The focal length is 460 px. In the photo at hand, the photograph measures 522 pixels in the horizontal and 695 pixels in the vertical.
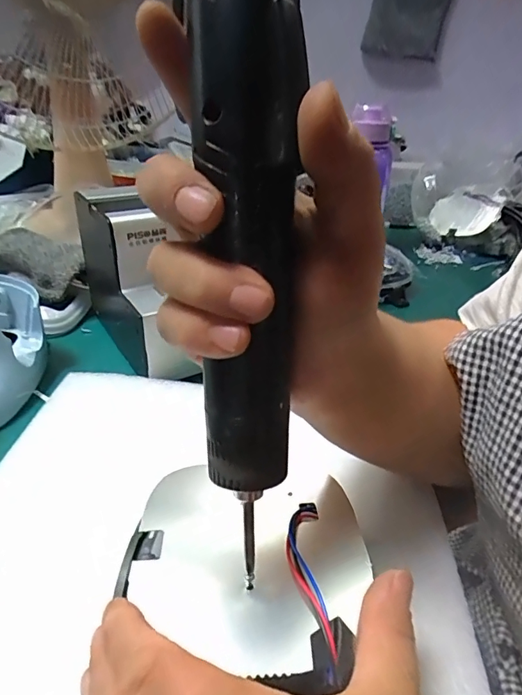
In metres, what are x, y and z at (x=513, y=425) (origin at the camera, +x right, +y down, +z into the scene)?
(0.116, 0.036, 0.214)

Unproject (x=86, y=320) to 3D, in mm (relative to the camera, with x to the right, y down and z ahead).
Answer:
(-202, -31, 527)

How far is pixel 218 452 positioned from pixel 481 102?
1.044 meters

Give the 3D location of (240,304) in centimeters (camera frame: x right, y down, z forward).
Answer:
(-0.7, -1.4, 15.3)

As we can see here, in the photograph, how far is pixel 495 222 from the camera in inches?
29.56

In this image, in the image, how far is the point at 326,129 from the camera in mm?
139

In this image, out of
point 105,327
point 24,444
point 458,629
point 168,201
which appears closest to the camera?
point 168,201

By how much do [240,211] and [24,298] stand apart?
14.10 inches

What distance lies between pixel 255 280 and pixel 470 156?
99.0cm

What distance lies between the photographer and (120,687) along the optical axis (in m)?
0.157

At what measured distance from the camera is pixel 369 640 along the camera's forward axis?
0.583 feet

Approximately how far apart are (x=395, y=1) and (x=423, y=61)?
0.383ft

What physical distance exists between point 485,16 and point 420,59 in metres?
0.163

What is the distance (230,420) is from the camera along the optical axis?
7.00 inches

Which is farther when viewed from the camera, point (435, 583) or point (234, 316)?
point (435, 583)

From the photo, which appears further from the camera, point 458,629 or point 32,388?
point 32,388

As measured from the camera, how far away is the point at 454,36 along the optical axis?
88.7cm

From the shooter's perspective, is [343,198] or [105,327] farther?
[105,327]

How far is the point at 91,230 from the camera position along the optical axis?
506 millimetres

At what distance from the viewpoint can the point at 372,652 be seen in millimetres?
174

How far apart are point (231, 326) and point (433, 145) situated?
94.5 cm

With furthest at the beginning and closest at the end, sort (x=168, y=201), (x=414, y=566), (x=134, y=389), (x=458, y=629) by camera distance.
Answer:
1. (x=134, y=389)
2. (x=414, y=566)
3. (x=458, y=629)
4. (x=168, y=201)

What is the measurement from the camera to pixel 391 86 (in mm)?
867
